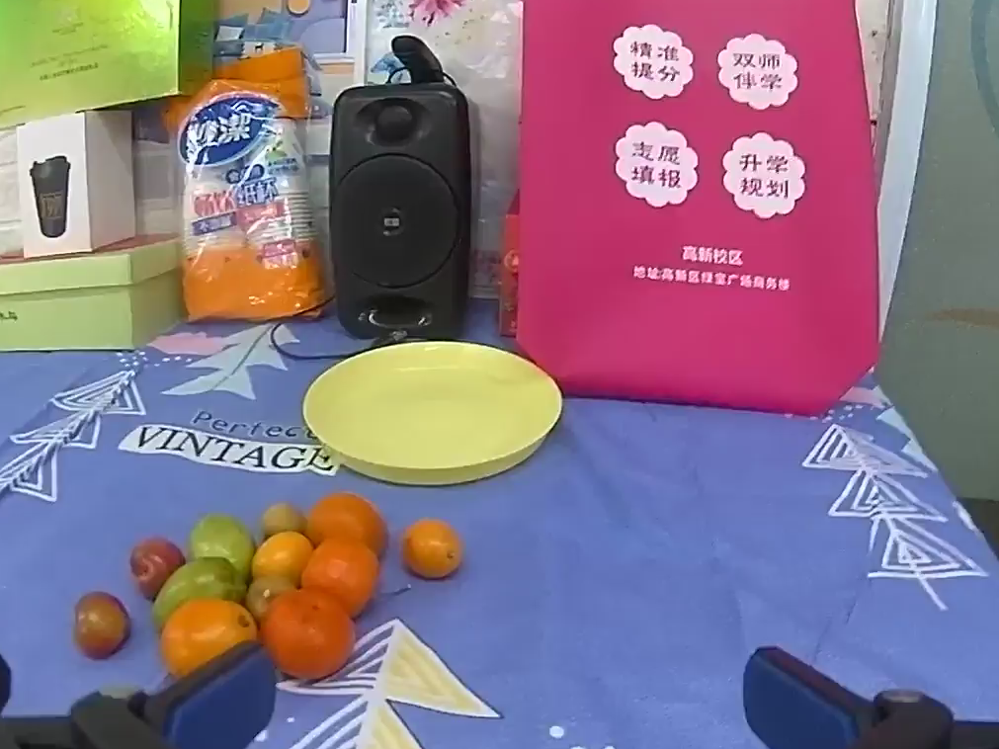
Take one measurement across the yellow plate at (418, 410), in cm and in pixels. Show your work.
Real span ≈ 18.3 cm
Edges: (303, 413), (560, 413)
Span in pixels = 560 − 303 = 257 px
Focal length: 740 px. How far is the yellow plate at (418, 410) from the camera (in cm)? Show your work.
Distance = focal length × real span / span in pixels = 740 × 18.3 / 257 = 52.7 cm
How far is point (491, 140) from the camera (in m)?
0.696
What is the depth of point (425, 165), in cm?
59.2
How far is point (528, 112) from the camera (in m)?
0.538
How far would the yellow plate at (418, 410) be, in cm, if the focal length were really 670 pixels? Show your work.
Distance = focal length × real span / span in pixels = 670 × 18.3 / 257 = 47.7 cm
